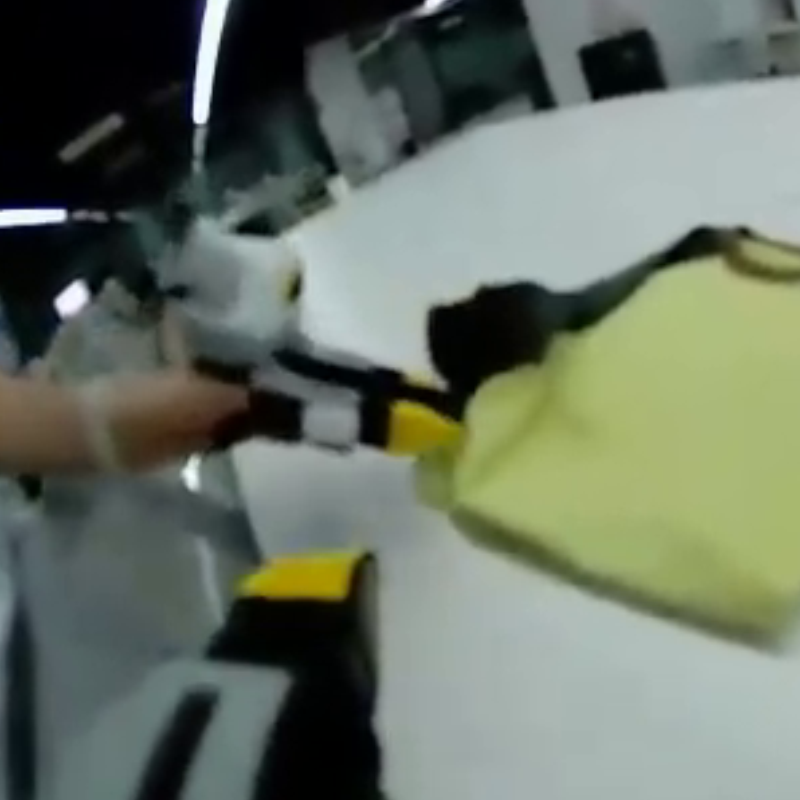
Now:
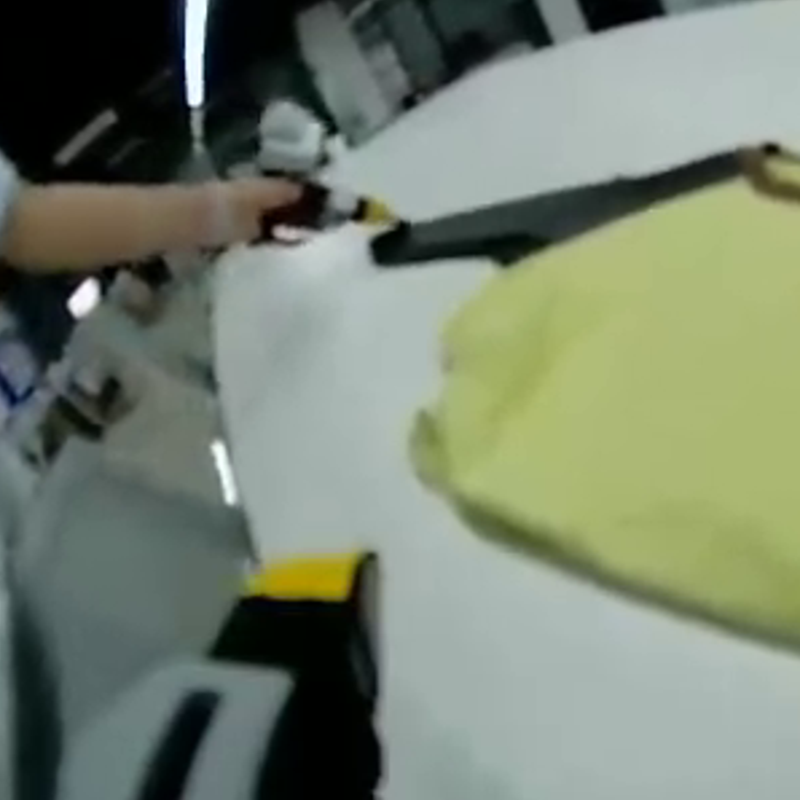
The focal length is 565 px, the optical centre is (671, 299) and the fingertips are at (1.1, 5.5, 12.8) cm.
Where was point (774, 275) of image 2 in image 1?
[736, 342]
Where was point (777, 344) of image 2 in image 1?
[733, 399]
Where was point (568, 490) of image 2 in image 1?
[554, 507]
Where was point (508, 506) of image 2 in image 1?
[501, 519]
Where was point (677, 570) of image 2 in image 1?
[640, 572]
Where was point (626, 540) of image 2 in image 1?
[599, 547]
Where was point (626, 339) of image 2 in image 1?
[610, 390]
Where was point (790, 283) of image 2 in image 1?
[749, 349]
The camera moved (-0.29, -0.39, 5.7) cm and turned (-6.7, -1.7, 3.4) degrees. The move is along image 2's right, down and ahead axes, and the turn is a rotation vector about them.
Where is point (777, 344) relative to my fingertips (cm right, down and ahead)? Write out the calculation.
Match in image 1: (733, 399)
Lens distortion: small
With the camera's turn undone = (733, 399) rotated by (6.7, 1.7, -3.4) degrees = (753, 328)
Shift in x = 753 - 777 = -24 px
Pixels from centre = 753 - 671 = 82 px
Depth = (focal length · move right - pixels from centre · move ahead) / shift = (565 · (-0.29) - 82 · 5.7) / (-24) = (-163.85 - 467.4) / (-24) = -631.25 / (-24) = 26.3 cm
Right of the camera = (x - centre x) · depth / focal length = (777 - 671) · 26.3 / 565 = 4.9 cm
Down from the camera = (y - centre y) · depth / focal length = (344 - 299) · 26.3 / 565 = 2.1 cm
Offset = (right, down, depth) - fingertips = (4.9, 2.1, 26.3) - (1.1, 5.5, 12.8) = (3.8, -3.4, 13.5) cm
Between the fingers? no
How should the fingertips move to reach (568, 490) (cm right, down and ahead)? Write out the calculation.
Match in image 1: (554, 507)
Lens distortion: too large to triangulate
Depth by eye ≈ 23.3 cm
Right of the camera ≈ -4.5 cm
Down from the camera ≈ 8.3 cm
Offset = (right, down, depth) - fingertips = (-4.5, 8.3, 23.3) - (1.1, 5.5, 12.8) = (-5.6, 2.8, 10.5) cm
Between the fingers? no
